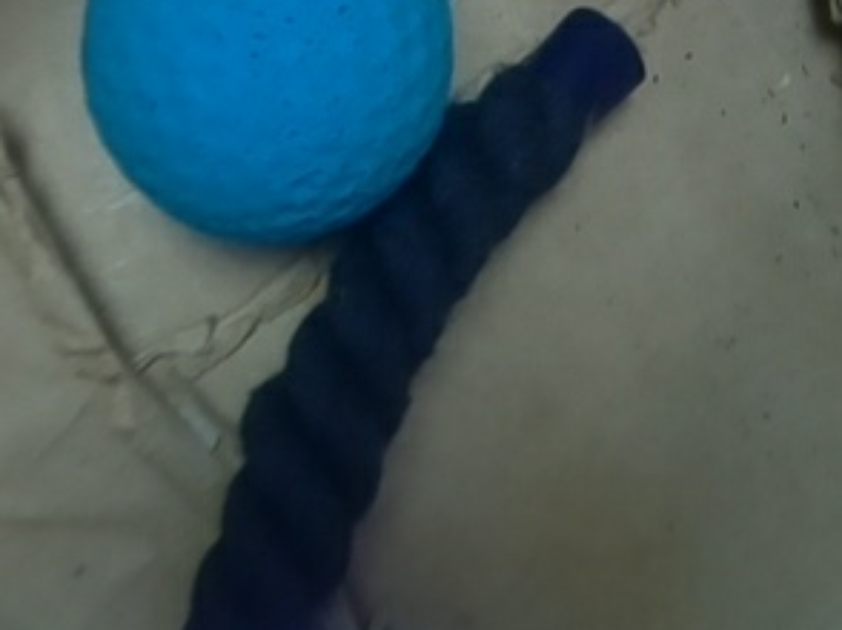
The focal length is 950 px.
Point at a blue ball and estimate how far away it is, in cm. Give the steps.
Pixel: (267, 52)
Edge pixels: (84, 50), (451, 50)
Apparent size = 451 - 84 = 367 px
Physical size ≈ 4.0 cm
Distance from the camera = focal length × physical size / apparent size = 950 × 4.0 / 367 = 10.4 cm
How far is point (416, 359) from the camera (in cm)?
12.6
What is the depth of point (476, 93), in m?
0.133
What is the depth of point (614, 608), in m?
0.141
